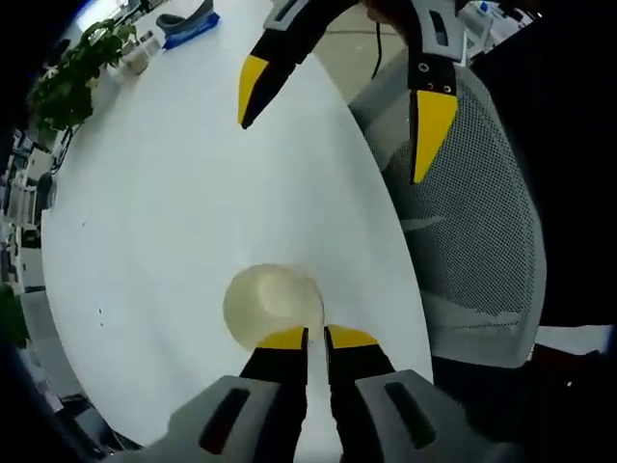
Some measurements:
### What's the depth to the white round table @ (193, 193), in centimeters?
24.8 cm.

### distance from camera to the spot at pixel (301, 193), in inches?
10.0 in.

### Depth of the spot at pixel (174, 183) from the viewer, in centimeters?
24.8 cm.

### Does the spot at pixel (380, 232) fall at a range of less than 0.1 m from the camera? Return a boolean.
False

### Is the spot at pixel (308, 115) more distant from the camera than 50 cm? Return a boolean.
False

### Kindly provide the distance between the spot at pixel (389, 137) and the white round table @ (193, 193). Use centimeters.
30.7 cm.

